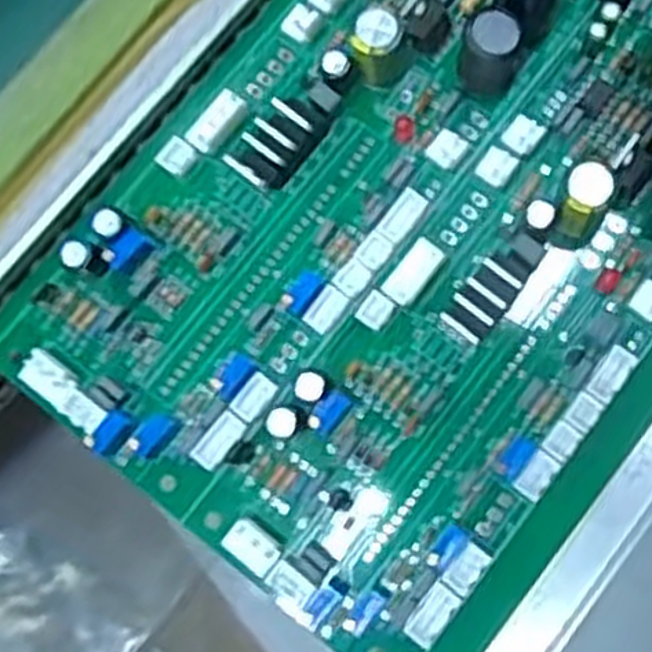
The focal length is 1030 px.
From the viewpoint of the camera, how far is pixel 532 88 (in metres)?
0.245

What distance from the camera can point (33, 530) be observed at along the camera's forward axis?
1.067ft

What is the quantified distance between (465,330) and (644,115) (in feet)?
0.219

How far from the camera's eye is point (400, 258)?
24.0 cm

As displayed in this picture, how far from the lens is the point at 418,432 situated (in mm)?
237

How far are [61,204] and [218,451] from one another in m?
0.070

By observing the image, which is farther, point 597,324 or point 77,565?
point 77,565

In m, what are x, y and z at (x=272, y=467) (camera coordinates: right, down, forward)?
(-0.012, 0.032, 0.240)

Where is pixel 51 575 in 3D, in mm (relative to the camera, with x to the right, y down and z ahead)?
(-79, 72, 322)

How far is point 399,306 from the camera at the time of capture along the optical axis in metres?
0.237

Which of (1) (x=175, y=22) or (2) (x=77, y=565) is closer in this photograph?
(1) (x=175, y=22)

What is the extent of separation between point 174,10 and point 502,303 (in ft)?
0.346

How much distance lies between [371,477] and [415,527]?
0.015 m

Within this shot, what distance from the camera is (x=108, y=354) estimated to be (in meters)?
0.246

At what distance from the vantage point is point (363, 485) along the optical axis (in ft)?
0.773

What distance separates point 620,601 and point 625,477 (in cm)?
2.6

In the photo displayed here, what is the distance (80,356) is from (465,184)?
9.8 centimetres

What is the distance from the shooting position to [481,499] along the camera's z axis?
233 mm

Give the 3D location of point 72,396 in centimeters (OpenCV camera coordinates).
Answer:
(-5.6, 1.5, 24.0)

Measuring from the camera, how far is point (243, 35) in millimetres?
258

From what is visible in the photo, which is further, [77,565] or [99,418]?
[77,565]
